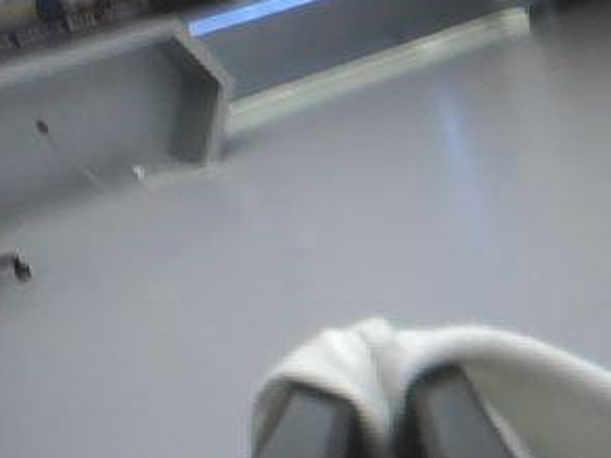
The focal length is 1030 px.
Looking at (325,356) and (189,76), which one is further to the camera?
(189,76)

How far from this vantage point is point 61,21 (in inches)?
181.85

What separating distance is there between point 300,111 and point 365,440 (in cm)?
552.2

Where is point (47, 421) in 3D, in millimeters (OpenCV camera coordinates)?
(-759, 566, 3177)

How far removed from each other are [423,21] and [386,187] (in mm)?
1401

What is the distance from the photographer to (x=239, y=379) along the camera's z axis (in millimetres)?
3087

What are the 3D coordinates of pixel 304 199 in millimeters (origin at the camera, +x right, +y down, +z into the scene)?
(-4, -125, 4388)

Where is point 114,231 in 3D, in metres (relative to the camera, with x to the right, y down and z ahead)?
(-0.841, 0.006, 4.651)

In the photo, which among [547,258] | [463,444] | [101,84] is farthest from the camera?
[101,84]

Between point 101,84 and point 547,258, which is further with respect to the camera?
point 101,84

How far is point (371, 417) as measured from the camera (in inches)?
4.14

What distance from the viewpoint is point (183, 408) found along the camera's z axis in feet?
9.909

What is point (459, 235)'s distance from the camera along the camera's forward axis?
11.912 feet

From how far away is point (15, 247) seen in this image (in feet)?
15.772

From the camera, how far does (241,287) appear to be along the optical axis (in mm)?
3716

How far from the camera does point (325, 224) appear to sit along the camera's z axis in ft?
13.327

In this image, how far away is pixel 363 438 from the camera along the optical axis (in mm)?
105

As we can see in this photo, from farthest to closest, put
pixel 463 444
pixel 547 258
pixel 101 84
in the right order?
pixel 101 84 > pixel 547 258 > pixel 463 444

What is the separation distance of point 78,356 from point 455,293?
4.193 feet

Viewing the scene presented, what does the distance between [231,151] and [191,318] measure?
1916 millimetres

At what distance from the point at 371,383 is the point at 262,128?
5.469 metres

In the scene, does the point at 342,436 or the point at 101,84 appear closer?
the point at 342,436

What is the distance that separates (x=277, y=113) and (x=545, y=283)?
8.419 feet
